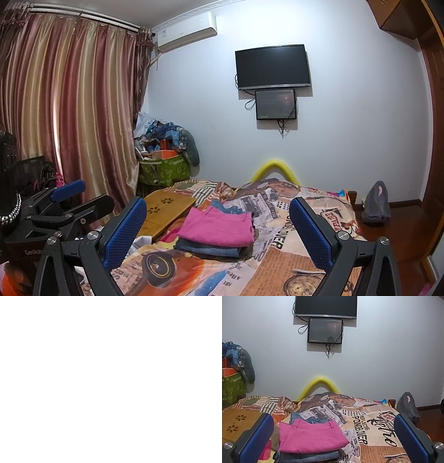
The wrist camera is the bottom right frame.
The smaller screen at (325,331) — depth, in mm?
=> 1616 millimeters
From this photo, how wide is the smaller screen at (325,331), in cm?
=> 40.9 centimeters
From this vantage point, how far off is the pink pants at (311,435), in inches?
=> 21.0 inches
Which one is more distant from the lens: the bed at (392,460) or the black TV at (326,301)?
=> the black TV
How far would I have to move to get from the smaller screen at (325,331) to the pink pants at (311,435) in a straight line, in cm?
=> 130.1 centimeters
